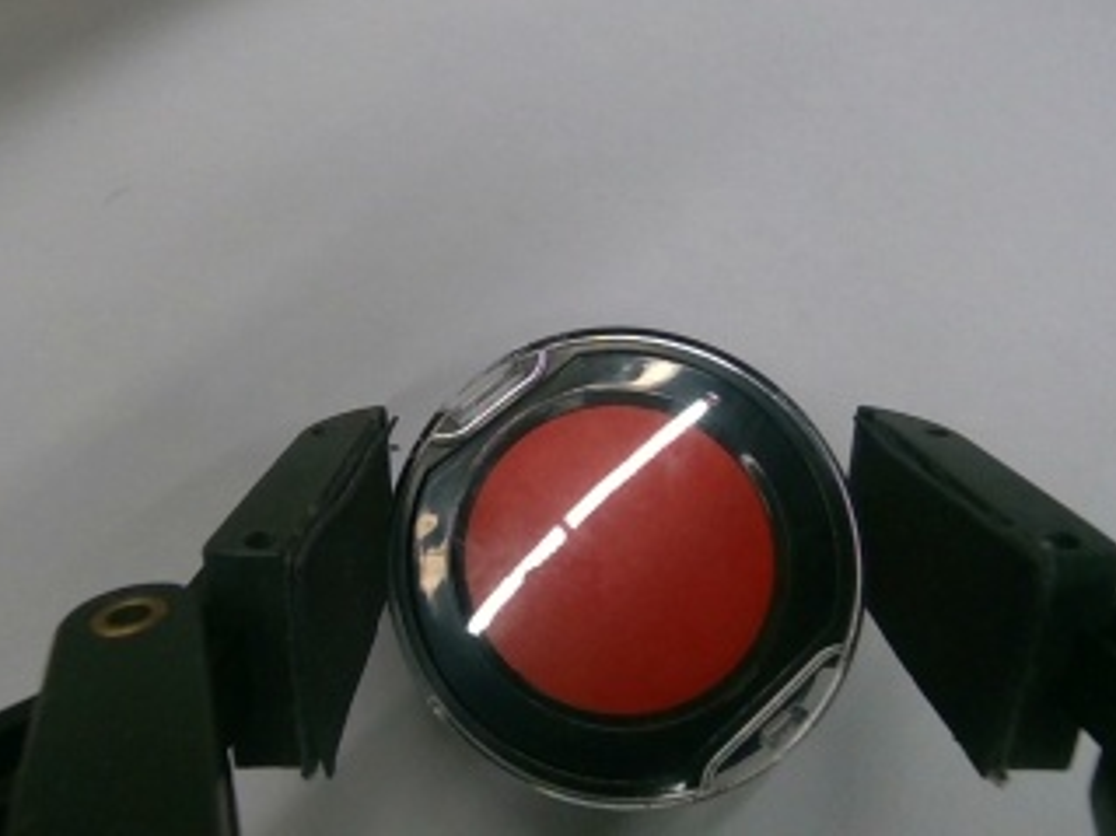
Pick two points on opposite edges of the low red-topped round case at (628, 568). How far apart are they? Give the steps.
Real size ≈ 5.2 cm
Opposite edges: (393, 568), (858, 568)
Size in pixels = 858 - 393 = 465 px
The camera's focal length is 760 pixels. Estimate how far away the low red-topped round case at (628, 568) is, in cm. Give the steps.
Depth = focal length × real size / size in pixels = 760 × 5.2 / 465 = 8.5 cm
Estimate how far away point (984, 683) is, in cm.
7.1
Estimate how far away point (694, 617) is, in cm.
8.3
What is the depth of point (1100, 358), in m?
0.132
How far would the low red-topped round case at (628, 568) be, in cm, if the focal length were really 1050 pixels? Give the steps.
Depth = focal length × real size / size in pixels = 1050 × 5.2 / 465 = 11.7 cm
